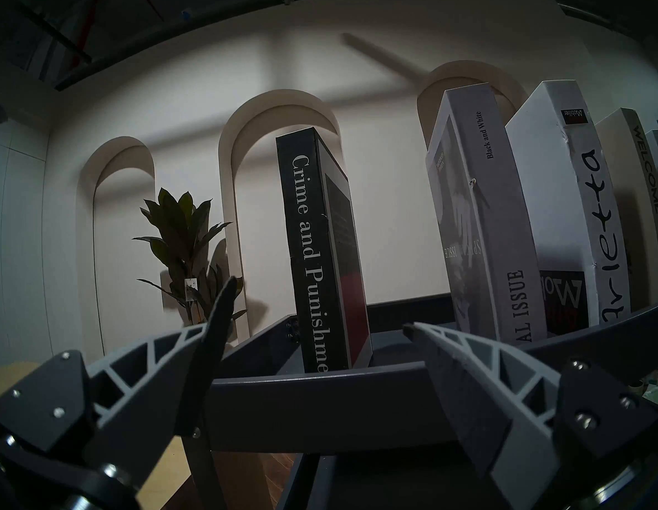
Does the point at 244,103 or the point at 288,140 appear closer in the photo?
the point at 288,140

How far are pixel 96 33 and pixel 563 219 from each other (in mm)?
5150

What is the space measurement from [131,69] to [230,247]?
1781 mm

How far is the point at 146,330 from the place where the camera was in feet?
5.977

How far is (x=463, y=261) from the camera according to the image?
0.275m

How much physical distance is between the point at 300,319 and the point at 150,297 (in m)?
2.048

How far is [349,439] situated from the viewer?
0.179 m

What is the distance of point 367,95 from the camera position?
5.294 ft

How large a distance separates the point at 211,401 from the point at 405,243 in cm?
144.3

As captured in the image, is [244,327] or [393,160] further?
[244,327]

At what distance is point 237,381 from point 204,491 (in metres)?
0.116

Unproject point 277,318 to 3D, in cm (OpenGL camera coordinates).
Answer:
(-34.0, -42.3, -177.1)

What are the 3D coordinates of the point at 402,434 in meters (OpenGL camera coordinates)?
(0.051, -0.124, -0.176)

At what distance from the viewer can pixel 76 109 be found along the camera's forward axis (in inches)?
72.55

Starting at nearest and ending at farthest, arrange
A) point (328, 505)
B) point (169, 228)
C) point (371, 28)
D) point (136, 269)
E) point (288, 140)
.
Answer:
point (288, 140), point (328, 505), point (169, 228), point (371, 28), point (136, 269)

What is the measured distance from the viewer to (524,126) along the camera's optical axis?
0.829 ft

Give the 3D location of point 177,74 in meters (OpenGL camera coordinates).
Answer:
(-1.122, 1.344, -1.760)

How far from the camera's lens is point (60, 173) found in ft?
5.904

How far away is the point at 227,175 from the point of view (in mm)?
1782

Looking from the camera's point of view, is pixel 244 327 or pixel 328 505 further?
pixel 244 327

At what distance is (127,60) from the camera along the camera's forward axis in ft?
5.997

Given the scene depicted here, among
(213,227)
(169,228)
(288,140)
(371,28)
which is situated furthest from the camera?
(371,28)

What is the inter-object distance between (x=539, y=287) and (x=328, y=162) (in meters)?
0.223
